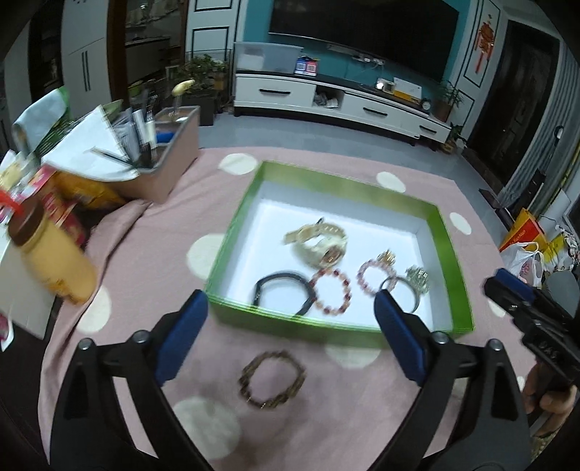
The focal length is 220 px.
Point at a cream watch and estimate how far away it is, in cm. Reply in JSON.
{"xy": [327, 252], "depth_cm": 25.8}
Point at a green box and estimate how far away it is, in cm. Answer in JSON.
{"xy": [234, 313], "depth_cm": 16.7}
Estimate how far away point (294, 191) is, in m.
0.320
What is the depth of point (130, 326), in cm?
18.4
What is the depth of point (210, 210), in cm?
31.4
